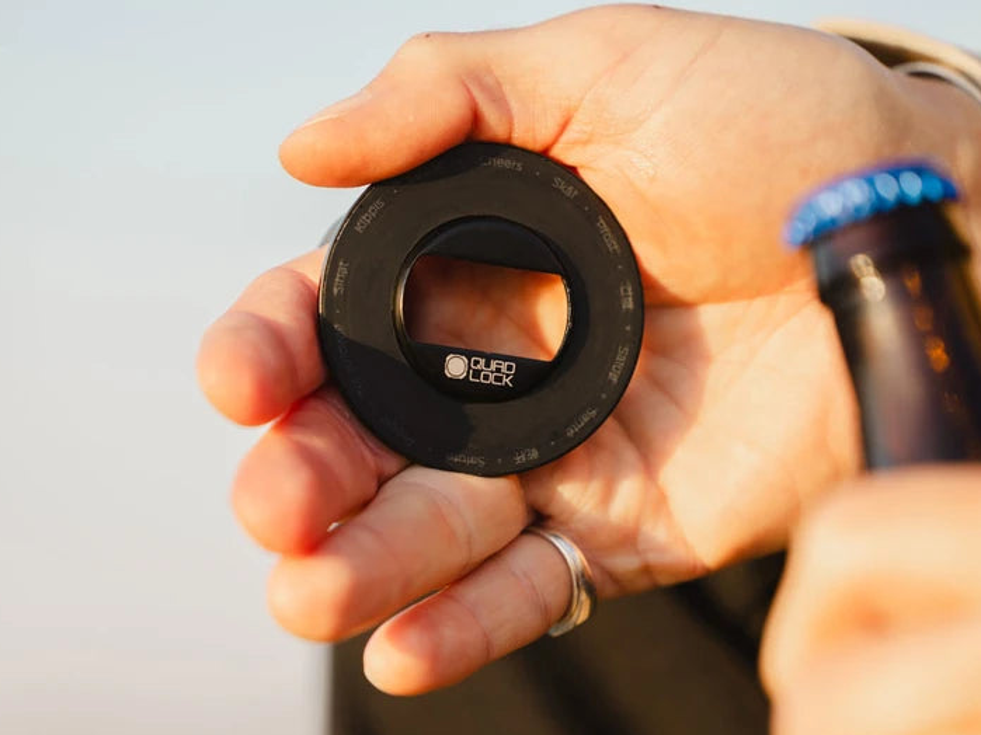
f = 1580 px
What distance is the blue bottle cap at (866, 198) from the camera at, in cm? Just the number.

26.9

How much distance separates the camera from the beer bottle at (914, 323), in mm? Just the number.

269

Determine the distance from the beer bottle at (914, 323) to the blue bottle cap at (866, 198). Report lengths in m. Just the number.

0.023

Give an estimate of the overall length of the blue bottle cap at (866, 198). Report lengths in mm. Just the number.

29

